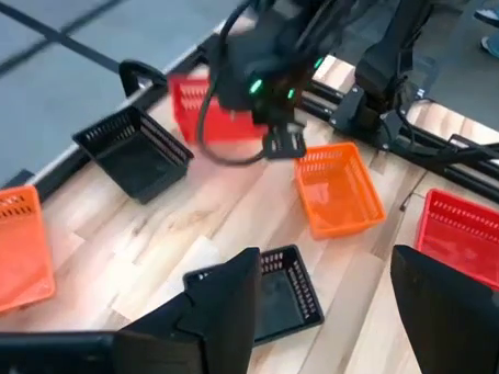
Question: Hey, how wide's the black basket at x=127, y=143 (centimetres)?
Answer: Approx. 11.4 cm.

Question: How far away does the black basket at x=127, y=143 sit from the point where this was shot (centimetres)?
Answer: Approx. 60.8 cm.

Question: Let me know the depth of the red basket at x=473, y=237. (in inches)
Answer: Approx. 21.1 in.

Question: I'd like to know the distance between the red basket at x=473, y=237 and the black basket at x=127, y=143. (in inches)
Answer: Approx. 23.0 in.

